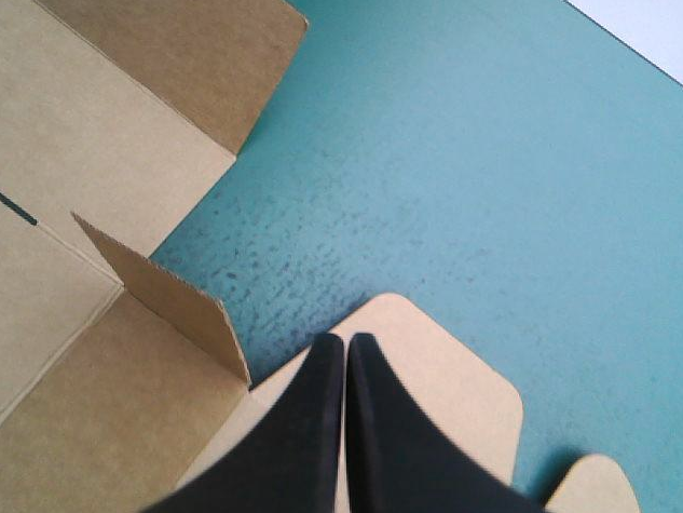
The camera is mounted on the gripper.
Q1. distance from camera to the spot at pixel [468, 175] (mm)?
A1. 368 mm

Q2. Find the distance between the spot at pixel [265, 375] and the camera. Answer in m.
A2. 0.322 m

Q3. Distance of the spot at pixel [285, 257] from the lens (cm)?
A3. 33.5 cm

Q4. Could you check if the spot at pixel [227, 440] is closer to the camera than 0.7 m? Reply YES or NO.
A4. YES

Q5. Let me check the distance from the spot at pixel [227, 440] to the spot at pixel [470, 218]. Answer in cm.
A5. 20.7 cm

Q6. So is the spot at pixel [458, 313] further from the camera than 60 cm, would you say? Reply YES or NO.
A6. NO

